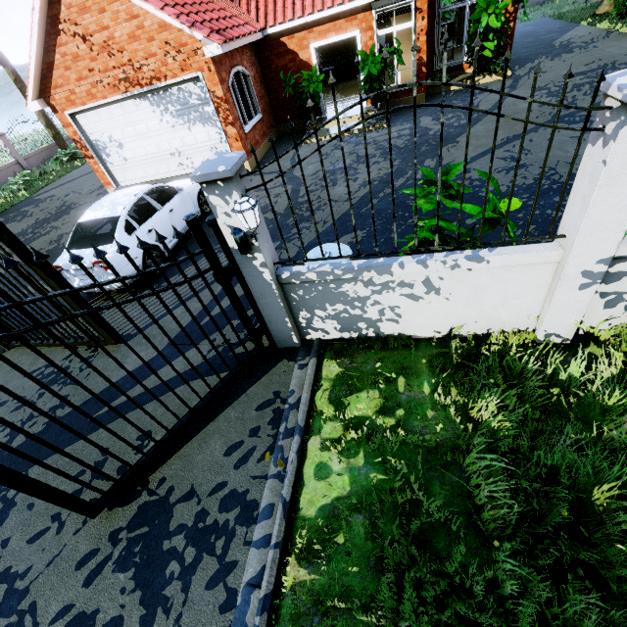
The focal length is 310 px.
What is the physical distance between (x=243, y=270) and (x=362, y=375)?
77.5 inches

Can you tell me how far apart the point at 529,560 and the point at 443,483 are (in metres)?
0.76

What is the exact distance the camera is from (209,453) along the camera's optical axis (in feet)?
12.1

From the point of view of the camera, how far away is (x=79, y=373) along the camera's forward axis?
521 cm

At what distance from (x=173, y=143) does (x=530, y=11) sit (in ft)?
87.2

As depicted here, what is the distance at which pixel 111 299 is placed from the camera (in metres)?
2.81

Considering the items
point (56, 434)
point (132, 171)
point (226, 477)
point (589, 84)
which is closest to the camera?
point (226, 477)

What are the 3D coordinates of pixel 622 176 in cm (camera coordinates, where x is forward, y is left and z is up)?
(237, -234, 103)

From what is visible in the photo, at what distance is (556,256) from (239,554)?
4.12m

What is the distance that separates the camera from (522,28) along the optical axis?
17766mm

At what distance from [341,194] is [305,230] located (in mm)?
1688

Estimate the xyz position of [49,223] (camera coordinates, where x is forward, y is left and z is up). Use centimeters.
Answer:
(1175, 990, 336)

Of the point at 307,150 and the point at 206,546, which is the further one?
the point at 307,150

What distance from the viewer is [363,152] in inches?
376

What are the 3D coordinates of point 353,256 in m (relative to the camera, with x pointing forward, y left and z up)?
(3.47, -0.44, 0.63)

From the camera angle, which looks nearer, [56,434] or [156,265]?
[156,265]

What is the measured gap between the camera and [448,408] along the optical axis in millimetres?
3367

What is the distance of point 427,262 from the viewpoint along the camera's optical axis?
3.30 metres

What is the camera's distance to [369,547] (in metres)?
2.74

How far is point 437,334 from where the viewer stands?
4.08m

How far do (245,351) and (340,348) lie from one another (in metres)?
1.31

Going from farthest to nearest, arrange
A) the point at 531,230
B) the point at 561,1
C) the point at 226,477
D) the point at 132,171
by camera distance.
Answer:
1. the point at 561,1
2. the point at 132,171
3. the point at 531,230
4. the point at 226,477

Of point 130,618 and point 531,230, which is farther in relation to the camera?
point 531,230
